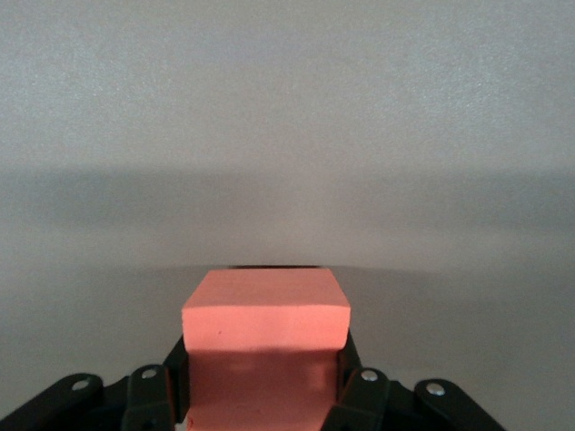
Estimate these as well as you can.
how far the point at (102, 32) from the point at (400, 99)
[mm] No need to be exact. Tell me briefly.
Approximately 148 mm.
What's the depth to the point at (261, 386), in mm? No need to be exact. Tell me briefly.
That's 127 mm.
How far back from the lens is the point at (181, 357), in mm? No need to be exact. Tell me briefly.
The camera is 127 mm from the point at (181, 357).
